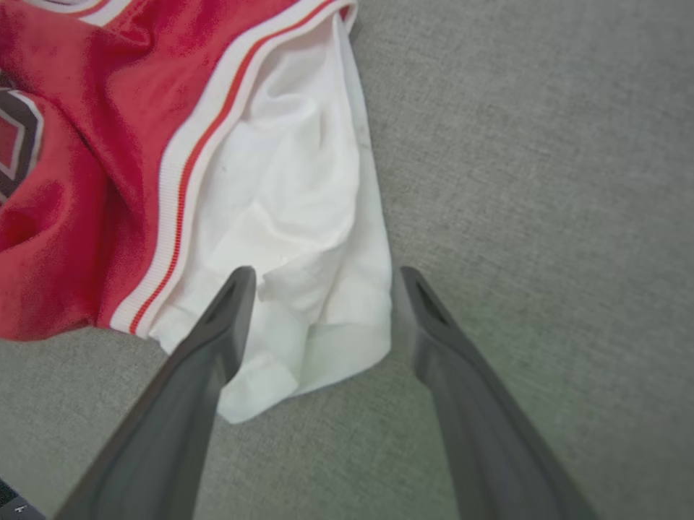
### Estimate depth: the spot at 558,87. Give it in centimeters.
14.1

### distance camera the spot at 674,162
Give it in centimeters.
13.4

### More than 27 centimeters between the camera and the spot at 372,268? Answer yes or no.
No.

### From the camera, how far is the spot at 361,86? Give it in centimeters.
14.1

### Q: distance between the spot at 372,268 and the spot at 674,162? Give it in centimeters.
12.0

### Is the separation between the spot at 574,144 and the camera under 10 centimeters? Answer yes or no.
No.

